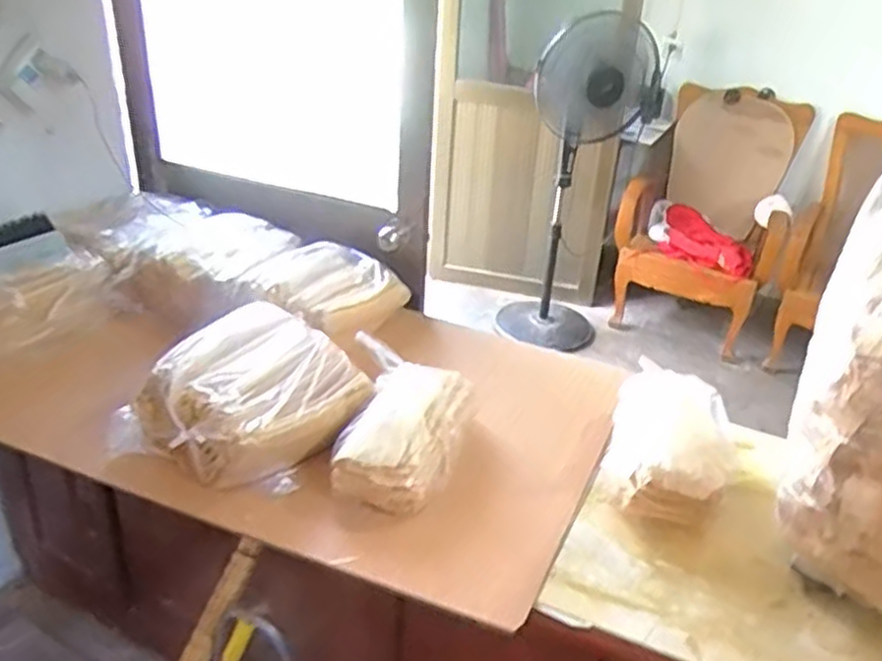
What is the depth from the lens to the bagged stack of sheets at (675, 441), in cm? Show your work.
Edge pixels: (694, 375), (659, 519)
Actual span across the view ≈ 23.8 cm
Apparent span = √((694 − 659)² + (519 − 375)²) = 148 px
Focal length ≈ 740 px
Distance from the camera = focal length × actual span ÷ apparent span = 740 × 23.8 ÷ 148 = 119.0 cm
